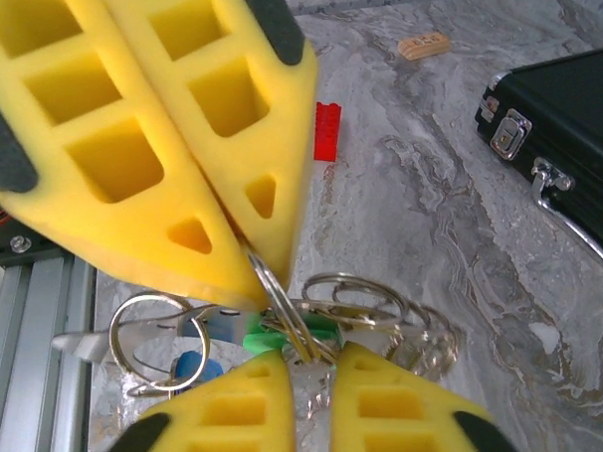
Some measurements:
From the camera, how far is pixel (265, 61) (centimeters)? Roughly is fine.
=> 6 cm
Is pixel (597, 200) at less than 16 cm from the camera?
=> No
What's the distance from my viewpoint to pixel (518, 108) (centimeters)? Roughly is fine.
=> 32 cm
Please tell me the depth of pixel (436, 289) as seen from the camera. Report lengths in centimeters. Roughly is fine.
=> 28 cm
Not the pixel distance, the real one: how far is pixel (374, 72) from pixel (597, 200) (centimeters)? Roughly is fine.
=> 28 cm
Looking at this photo, would you say pixel (374, 72) is nearer to the camera than pixel (512, 1)?
=> Yes
Guess how far pixel (434, 152) is from the lens. Report lengths in centimeters. Roughly is fine.
=> 37 cm
If you stretched a string from pixel (512, 1) straight to pixel (434, 152), how long would it be (centimeters)? Roughly is fine.
=> 42 cm
